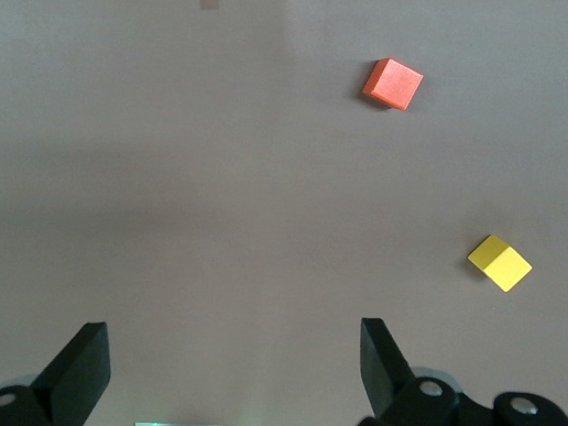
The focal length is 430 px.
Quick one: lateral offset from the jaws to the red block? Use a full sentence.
The side offset from the fingertips to the red block works out to 6.5 inches to the right.
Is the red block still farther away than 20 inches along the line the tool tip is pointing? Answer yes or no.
No.
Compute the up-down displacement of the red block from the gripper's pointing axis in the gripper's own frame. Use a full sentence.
Seen from the wrist camera, the red block sits off the gripper axis vertically, at 5.2 inches up.
